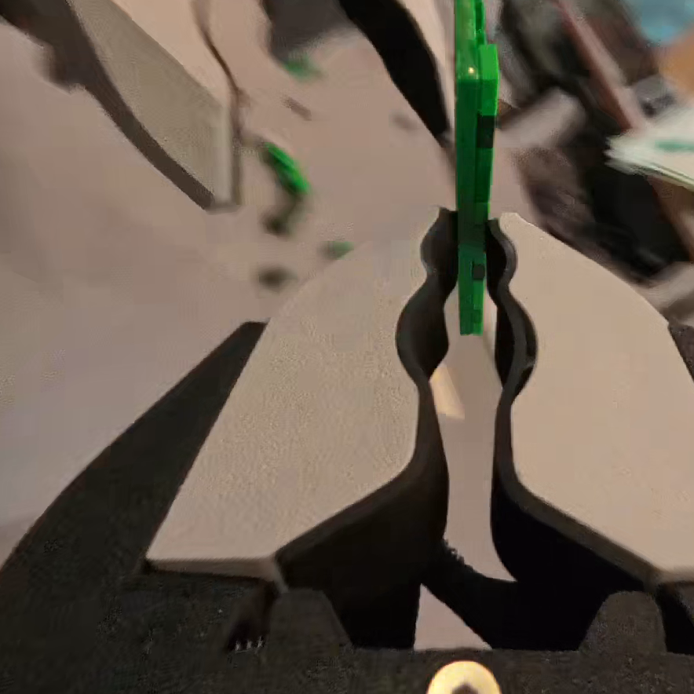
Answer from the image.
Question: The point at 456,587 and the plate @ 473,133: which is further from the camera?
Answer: the point at 456,587

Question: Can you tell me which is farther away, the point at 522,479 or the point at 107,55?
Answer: the point at 107,55

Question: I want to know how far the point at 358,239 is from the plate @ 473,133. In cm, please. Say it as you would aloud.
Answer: twenty-eight centimetres

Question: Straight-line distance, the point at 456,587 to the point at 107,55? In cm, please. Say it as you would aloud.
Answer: twenty-six centimetres

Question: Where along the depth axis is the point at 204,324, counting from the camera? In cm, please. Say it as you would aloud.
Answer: twenty-six centimetres

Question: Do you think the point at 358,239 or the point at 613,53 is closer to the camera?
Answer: the point at 358,239

